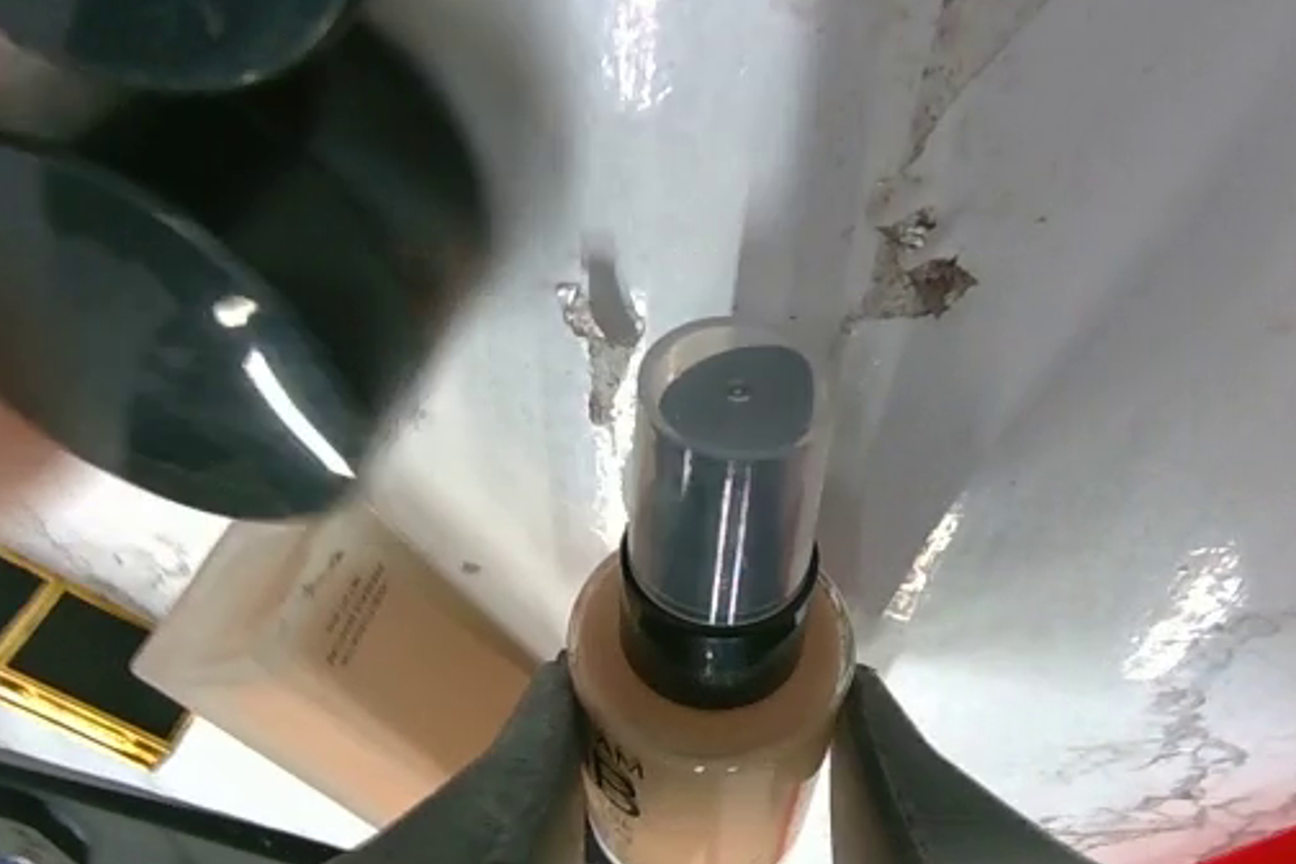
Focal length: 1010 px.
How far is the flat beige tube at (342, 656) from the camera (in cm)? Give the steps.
Real size ≈ 4.0 cm
Edge pixels: (269, 757), (418, 554)
Apparent size = √((418 − 269)² + (757 − 554)²) = 252 px
Distance from the camera = focal length × real size ÷ apparent size = 1010 × 4.0 ÷ 252 = 16.0 cm
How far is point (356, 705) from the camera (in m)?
0.152
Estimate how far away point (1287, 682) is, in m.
0.138
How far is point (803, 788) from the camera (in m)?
0.132
